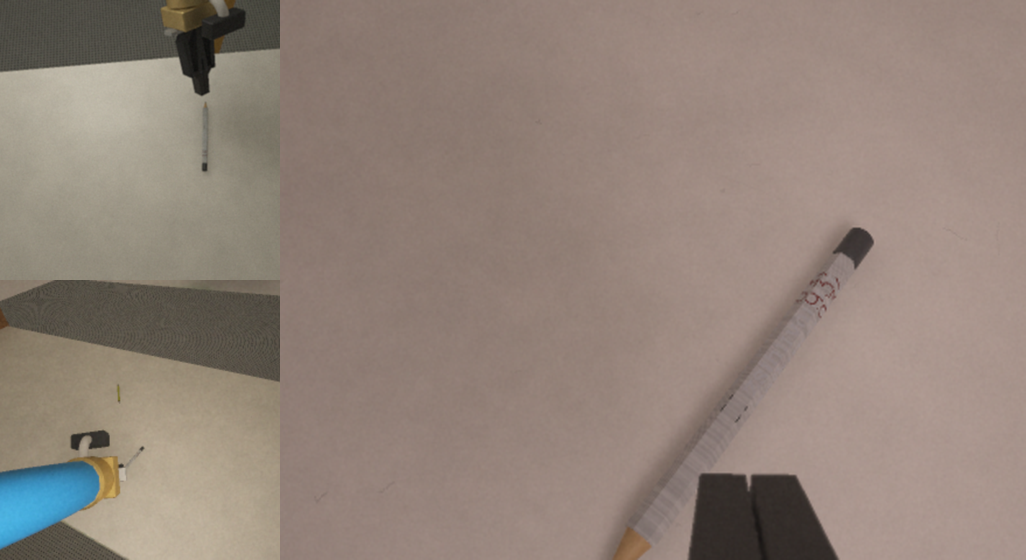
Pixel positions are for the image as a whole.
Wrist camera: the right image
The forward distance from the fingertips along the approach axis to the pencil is 7.3 cm.
